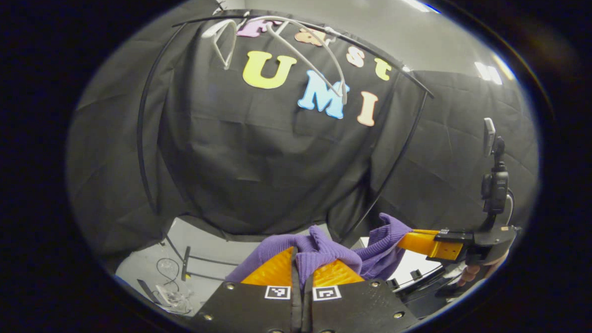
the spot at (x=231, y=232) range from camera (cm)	100.2
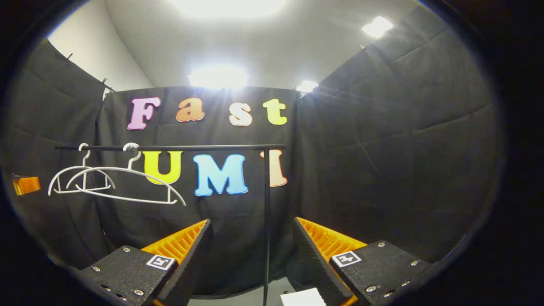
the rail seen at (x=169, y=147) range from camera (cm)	40.9
